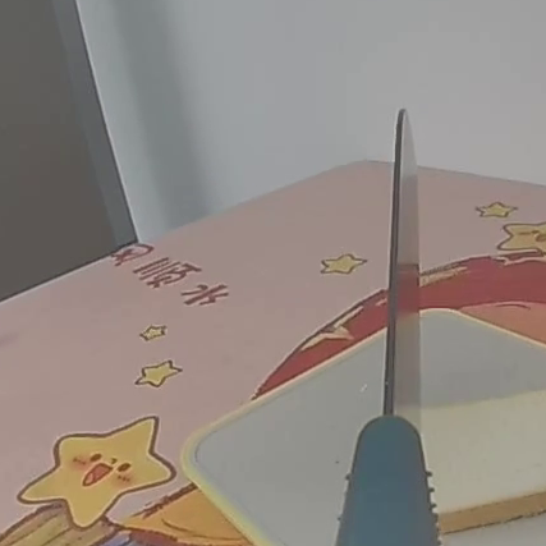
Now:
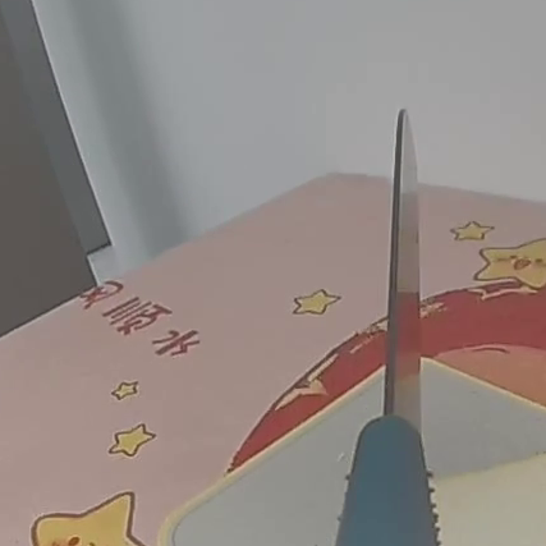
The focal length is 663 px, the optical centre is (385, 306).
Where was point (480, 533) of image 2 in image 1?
[499, 450]
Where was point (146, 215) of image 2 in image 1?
[172, 199]
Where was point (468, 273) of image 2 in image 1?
[492, 243]
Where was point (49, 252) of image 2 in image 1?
[80, 232]
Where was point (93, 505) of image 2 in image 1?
[117, 427]
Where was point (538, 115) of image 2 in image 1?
out of view
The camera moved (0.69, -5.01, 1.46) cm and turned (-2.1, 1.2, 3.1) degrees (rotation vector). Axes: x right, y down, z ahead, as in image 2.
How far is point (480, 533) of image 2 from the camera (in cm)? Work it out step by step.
Same point in image 1: (499, 450)
Lens distortion: too large to triangulate
Depth by eye ≈ 28.5 cm
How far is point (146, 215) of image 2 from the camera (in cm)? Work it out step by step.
Same point in image 1: (172, 199)
Lens distortion: too large to triangulate
Depth by eye ≈ 128.1 cm
